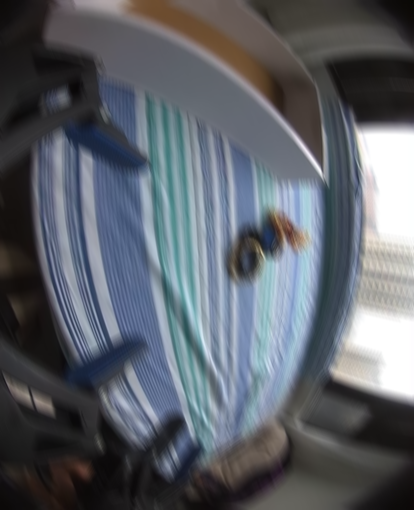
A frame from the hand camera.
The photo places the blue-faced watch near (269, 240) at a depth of 328 mm.
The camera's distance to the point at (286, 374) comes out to 611 mm.
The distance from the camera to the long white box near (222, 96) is 170 mm.
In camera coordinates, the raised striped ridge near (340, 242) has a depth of 576 mm.
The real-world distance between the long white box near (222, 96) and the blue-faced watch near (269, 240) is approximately 241 mm.
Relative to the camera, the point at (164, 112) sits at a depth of 202 mm.
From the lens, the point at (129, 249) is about 209 mm away.
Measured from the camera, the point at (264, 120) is 197 mm away.
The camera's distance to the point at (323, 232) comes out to 585 mm.
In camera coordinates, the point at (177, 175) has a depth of 232 mm.
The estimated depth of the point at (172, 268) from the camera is 246 mm.
